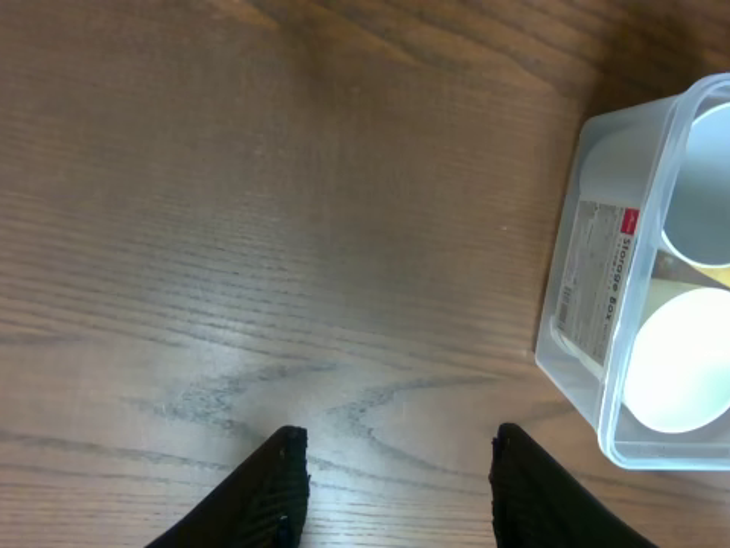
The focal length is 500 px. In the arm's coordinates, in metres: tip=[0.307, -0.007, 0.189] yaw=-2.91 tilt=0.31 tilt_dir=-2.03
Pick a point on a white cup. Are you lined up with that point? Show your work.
White cup: at (697, 340)
Spot straight below the gripper: (318, 259)
Offset right in the image ≈ 0.179 m
Offset up in the image ≈ -0.029 m
Image right, in the arm's axes = (cos(yaw), sin(yaw)) = (cos(-2.91), sin(-2.91)) = (-0.973, -0.230)
Image up, in the arm's axes = (-sin(yaw), cos(yaw)) = (0.230, -0.973)
Move = offset right × image right + offset up × image up = 0.179 × (-0.973, -0.230) + (-0.029) × (0.230, -0.973) = (-0.181, -0.013) m
Target = tip + move = (0.307, -0.007) + (-0.181, -0.013) = (0.126, -0.020) m
Length of the move = √((-0.181)² + (-0.013)²) = 0.181 m
Lined up (within 0.02 m)? 0.181 ≥ 0.02, so no
